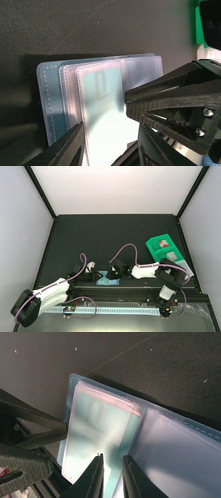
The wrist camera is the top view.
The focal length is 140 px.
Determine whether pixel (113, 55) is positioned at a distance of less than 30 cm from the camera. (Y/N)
Y

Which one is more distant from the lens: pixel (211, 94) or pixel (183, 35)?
Of the two, pixel (211, 94) and pixel (183, 35), the farther is pixel (183, 35).

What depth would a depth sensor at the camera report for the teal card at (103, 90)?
The range from the camera to the teal card at (103, 90) is 11.5 cm.

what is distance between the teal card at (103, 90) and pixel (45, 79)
The 3D distance between the teal card at (103, 90) and pixel (45, 79) comes to 4.6 cm.

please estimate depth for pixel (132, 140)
The camera's distance to pixel (132, 140) comes out to 15.7 cm.

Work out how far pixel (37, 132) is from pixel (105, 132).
Going straight from pixel (37, 132) to pixel (105, 132) covers 5.4 cm.

